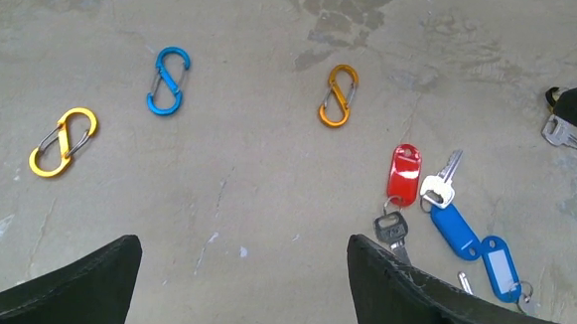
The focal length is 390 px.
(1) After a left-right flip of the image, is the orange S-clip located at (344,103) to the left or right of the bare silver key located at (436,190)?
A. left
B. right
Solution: B
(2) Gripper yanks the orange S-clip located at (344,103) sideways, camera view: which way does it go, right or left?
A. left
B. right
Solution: A
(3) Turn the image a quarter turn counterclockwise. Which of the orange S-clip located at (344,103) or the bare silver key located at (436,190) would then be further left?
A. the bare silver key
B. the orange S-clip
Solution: B
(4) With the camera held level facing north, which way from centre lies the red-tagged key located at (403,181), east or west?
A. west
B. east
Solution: B
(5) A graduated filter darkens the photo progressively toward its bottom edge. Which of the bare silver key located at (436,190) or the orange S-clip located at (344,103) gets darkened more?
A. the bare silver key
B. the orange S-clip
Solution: A
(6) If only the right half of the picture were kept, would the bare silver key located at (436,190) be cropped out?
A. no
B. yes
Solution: A
